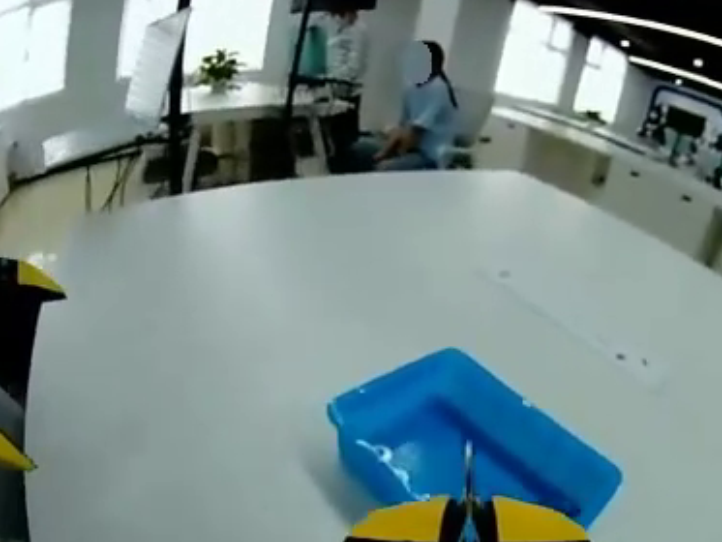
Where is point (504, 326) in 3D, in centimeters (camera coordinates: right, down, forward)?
(16.0, 6.2, 44.0)

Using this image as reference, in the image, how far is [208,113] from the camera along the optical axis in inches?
73.67

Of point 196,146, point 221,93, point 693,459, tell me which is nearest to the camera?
point 693,459

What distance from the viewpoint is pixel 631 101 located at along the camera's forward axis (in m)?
4.762

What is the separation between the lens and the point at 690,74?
3.907 m

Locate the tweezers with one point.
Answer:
(469, 482)

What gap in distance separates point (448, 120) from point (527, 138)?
107.2cm

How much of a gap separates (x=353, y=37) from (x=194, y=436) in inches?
100.19

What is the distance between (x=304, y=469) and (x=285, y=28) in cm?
449.6

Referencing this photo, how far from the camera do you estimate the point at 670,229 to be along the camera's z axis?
1921 millimetres

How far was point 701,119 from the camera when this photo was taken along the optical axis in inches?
127.25

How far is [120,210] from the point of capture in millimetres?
658

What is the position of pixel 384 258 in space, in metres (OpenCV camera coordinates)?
(0.031, -0.017, 0.560)

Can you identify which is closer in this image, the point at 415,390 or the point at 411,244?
the point at 415,390

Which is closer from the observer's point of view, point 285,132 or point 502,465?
point 502,465

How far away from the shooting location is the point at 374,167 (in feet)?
7.326

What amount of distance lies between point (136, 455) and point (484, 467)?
26.8 cm

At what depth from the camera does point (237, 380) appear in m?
0.343
